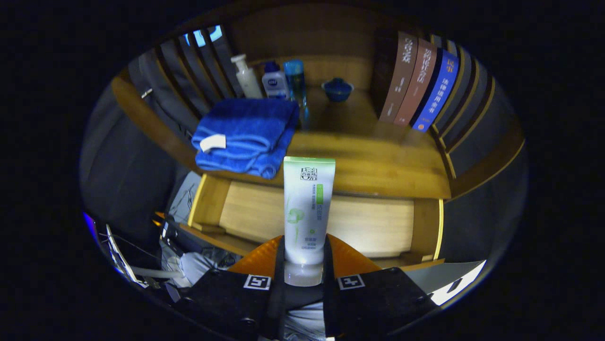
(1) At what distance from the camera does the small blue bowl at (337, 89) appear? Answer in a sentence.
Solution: From the viewpoint of this photo, the small blue bowl at (337, 89) is 284 mm away.
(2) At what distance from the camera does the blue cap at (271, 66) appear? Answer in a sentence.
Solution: From the viewpoint of this photo, the blue cap at (271, 66) is 250 mm away.
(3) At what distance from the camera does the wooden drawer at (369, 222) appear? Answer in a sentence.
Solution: From the viewpoint of this photo, the wooden drawer at (369, 222) is 306 mm away.
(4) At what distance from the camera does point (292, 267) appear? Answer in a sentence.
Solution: From the viewpoint of this photo, point (292, 267) is 112 mm away.
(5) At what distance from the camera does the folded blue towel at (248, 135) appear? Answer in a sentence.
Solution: From the viewpoint of this photo, the folded blue towel at (248, 135) is 225 mm away.
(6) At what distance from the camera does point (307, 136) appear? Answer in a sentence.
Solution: From the viewpoint of this photo, point (307, 136) is 293 mm away.
